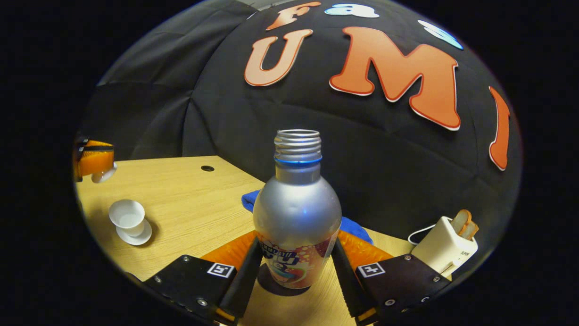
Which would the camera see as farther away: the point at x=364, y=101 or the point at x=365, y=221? the point at x=365, y=221
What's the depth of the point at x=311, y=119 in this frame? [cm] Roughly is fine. 37 centimeters
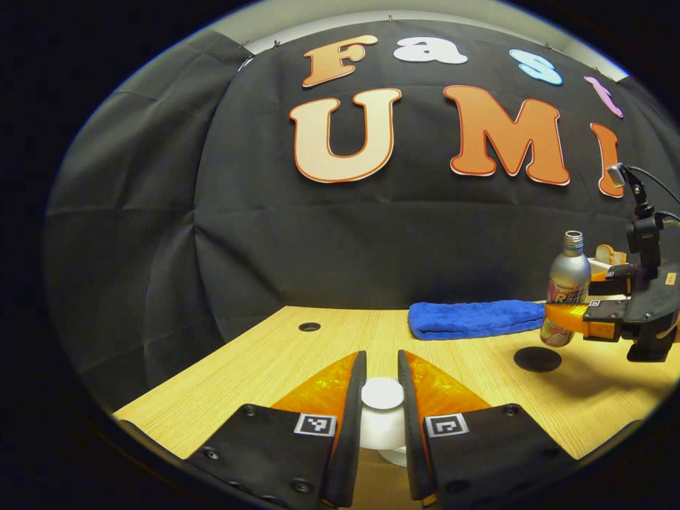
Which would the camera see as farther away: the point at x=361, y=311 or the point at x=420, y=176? the point at x=361, y=311
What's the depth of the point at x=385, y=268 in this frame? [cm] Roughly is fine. 62 centimeters
